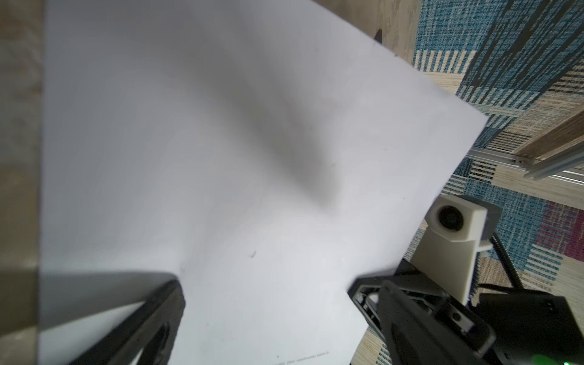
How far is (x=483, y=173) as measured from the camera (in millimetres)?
716

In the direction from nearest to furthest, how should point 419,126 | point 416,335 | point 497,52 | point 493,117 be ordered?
point 416,335 → point 419,126 → point 497,52 → point 493,117

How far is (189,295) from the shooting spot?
3.74 inches

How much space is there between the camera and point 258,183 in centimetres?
9.6

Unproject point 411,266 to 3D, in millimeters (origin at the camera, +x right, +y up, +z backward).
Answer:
(115, -75, -182)

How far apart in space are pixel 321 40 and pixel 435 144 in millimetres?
99

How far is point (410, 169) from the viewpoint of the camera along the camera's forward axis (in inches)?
5.03

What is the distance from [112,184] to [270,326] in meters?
0.128

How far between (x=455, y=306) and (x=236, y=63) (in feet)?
0.757

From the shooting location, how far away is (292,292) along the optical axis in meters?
0.134

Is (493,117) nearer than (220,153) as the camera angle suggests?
No

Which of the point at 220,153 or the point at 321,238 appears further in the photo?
the point at 321,238

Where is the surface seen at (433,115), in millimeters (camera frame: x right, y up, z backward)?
(86, 33, -116)

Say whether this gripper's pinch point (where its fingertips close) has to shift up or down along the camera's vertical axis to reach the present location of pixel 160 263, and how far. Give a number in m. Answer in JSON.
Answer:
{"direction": "up", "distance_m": 0.020}

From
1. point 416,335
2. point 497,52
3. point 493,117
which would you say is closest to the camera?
point 416,335

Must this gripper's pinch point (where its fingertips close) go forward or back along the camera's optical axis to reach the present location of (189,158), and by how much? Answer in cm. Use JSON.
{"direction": "back", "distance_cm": 1.9}

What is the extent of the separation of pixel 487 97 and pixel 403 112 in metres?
0.624

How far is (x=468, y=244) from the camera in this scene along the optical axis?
170mm

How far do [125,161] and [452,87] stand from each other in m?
0.701

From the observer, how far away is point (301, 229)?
11.7 cm

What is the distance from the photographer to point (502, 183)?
2.264ft

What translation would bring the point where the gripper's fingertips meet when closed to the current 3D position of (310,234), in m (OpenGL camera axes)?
(0.017, 0.019, -0.026)

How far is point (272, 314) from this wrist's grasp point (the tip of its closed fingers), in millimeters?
52

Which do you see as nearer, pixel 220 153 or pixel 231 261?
pixel 220 153

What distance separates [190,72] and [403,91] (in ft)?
0.322

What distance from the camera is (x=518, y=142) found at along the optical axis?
63.0 cm

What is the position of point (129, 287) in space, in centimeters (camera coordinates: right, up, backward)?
(-5.3, -3.6, -7.1)
